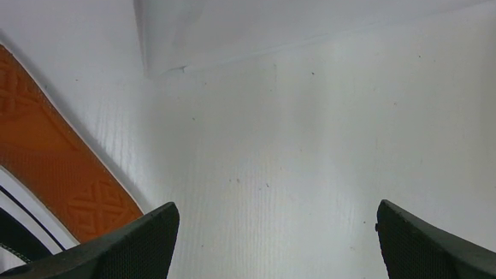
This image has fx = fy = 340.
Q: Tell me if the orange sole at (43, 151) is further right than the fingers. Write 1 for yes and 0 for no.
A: 0
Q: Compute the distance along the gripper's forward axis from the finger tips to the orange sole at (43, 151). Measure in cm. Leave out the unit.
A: 6.2
